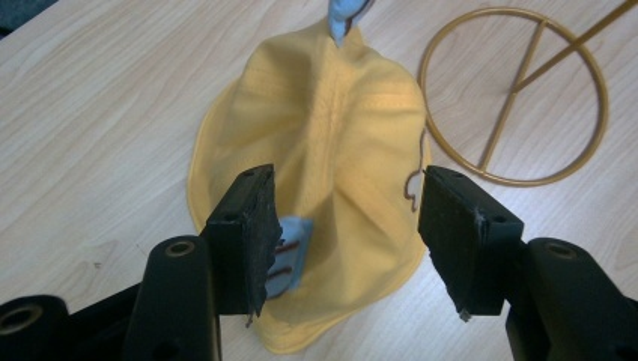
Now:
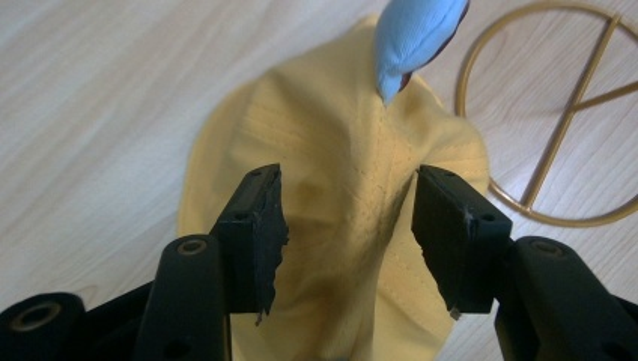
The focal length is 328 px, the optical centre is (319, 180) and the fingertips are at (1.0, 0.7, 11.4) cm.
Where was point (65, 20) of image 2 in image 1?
[101, 29]
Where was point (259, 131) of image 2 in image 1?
[253, 86]
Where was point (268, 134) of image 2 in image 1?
[260, 87]
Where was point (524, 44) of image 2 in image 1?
[472, 41]
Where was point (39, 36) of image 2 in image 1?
[79, 42]
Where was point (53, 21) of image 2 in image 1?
[91, 30]
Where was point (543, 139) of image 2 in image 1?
[493, 115]
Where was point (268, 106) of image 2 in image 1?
[260, 68]
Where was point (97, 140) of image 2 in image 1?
[122, 122]
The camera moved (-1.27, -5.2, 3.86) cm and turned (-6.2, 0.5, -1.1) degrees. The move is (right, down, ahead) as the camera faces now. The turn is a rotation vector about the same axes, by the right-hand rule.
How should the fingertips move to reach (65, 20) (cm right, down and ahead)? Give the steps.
In image 1: (101, 29)
Lens distortion: small
Corrected for the turn = (101, 29) rotated by (6.2, -0.5, 1.1) degrees = (87, -22)
Parallax in y = -22 - 20 = -42 px
Pixels from centre = -22 - 180 = -202 px
Depth = (focal length * move down - pixels from centre * move ahead) / parallax = (328 * (-5.2) - (-202) * 3.86) / (-42) = (-1705.6 - (-779.72)) / (-42) = -925.88 / (-42) = 22.0 cm
Right of the camera: about -17.2 cm
Down from the camera: about -11.0 cm
From the fingertips = (right, down, depth) - fingertips = (-17.2, -11.0, 22.0) - (1.0, 0.7, 11.4) = (-18.2, -11.7, 10.6) cm
Between the fingers? no
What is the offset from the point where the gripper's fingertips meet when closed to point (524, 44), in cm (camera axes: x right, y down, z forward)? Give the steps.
In image 1: (472, 41)
Lens distortion: small
Corrected for the turn = (472, 41) rotated by (6.2, -0.5, 1.1) degrees = (480, 1)
Parallax in x = 480 - 524 = -44 px
Pixels from centre = 480 - 319 = 161 px
Depth = (focal length * move right - pixels from centre * move ahead) / parallax = (328 * (-1.27) - 161 * 3.86) / (-44) = (-416.56 - 621.46) / (-44) = -1038.02 / (-44) = 23.6 cm
Right of the camera: about 14.9 cm
Down from the camera: about -10.0 cm
From the fingertips = (right, down, depth) - fingertips = (14.9, -10.0, 23.6) - (1.0, 0.7, 11.4) = (13.9, -10.7, 12.2) cm
Between the fingers? no
